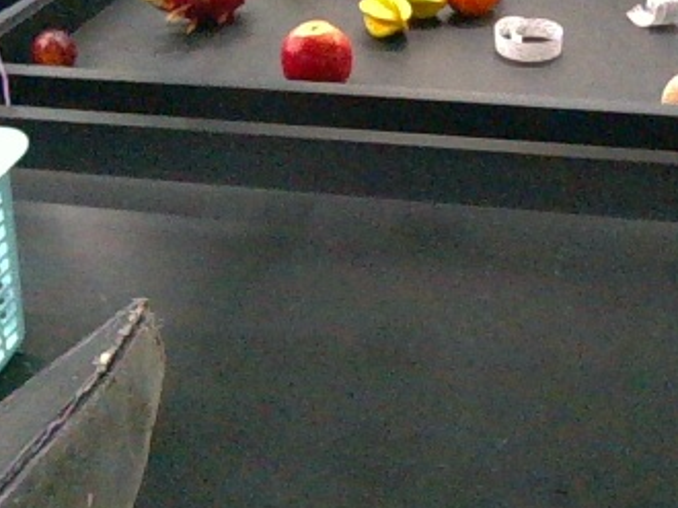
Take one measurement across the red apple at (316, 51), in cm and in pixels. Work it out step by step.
Physical size ≈ 8.9 cm
Edge pixels: (282, 51), (352, 51)
Size in the image = 352 - 282 = 70 px
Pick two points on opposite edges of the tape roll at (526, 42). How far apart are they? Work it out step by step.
Physical size ≈ 9.1 cm
Edge pixels: (496, 40), (561, 40)
Size in the image = 561 - 496 = 65 px
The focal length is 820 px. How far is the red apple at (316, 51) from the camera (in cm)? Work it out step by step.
Distance = focal length × physical size / size in the image = 820 × 8.9 / 70 = 104.3 cm
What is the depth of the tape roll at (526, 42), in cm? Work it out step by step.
Distance = focal length × physical size / size in the image = 820 × 9.1 / 65 = 114.8 cm
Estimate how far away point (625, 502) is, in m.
0.549
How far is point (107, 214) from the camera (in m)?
0.840
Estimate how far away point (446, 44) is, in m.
1.173
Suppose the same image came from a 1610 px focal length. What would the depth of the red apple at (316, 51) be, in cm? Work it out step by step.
Distance = focal length × physical size / size in the image = 1610 × 8.9 / 70 = 204.7 cm
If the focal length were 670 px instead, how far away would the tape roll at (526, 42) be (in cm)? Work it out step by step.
Distance = focal length × physical size / size in the image = 670 × 9.1 / 65 = 93.8 cm
